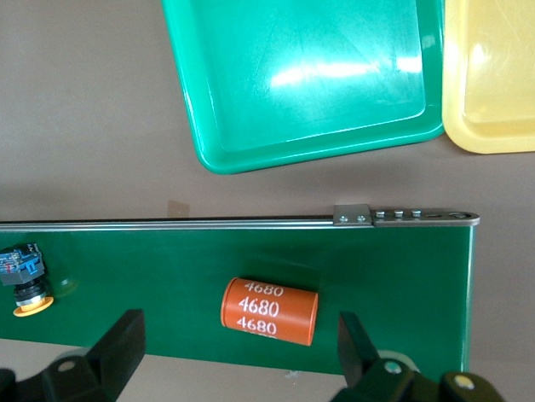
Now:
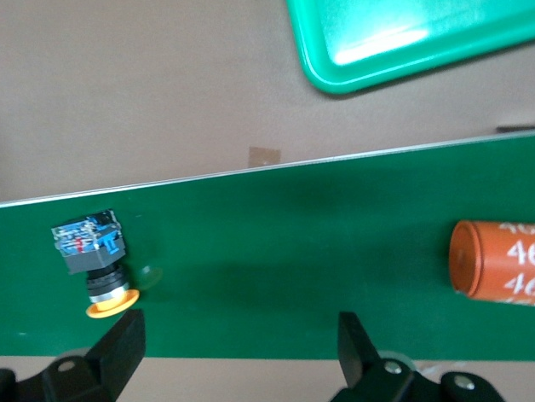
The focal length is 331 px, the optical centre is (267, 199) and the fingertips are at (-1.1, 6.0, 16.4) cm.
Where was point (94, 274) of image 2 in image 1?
[19, 287]
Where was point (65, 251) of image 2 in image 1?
out of view
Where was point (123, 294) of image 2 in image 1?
[40, 301]
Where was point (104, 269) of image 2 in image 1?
[26, 284]
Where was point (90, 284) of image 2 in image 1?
[16, 293]
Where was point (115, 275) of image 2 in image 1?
[34, 288]
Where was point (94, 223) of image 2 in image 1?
[19, 253]
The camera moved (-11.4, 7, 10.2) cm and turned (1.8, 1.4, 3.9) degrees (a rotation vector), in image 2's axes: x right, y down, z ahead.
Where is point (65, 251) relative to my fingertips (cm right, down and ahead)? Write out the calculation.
Same point in image 1: out of view, so can't triangulate
Depth by eye ≈ 24.6 cm
Right of the camera ≈ -15.2 cm
Down from the camera ≈ 3.9 cm
From the fingertips = (right, down, depth) - fingertips = (-15.2, 3.9, 24.6) - (-1.1, 6.0, 16.4) = (-14.1, -2.1, 8.2) cm
If I closed now, would that point be between the fingertips? no
